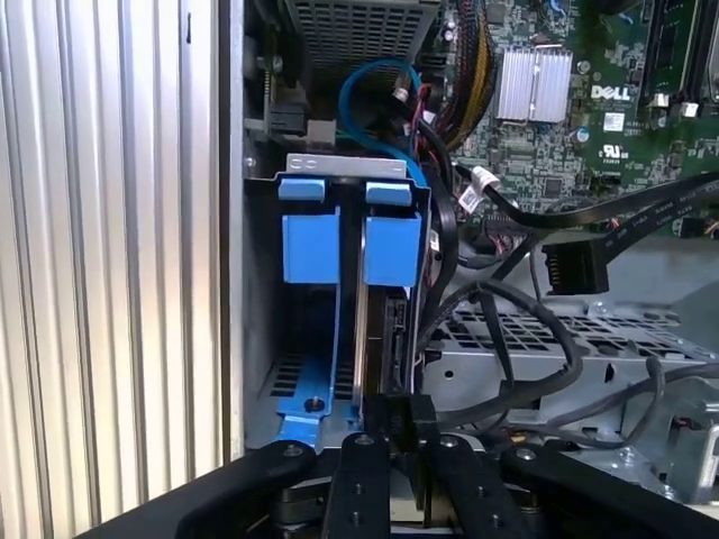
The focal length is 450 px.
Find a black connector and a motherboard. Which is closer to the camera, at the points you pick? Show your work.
Black connector: pixel (575, 263), depth ~ 11.3 cm
Motherboard: pixel (633, 131), depth ~ 29.4 cm
Depths: 11.3 < 29.4
Answer: black connector
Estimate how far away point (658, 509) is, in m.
0.084
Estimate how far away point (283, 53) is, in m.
0.176
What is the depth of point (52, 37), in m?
0.294
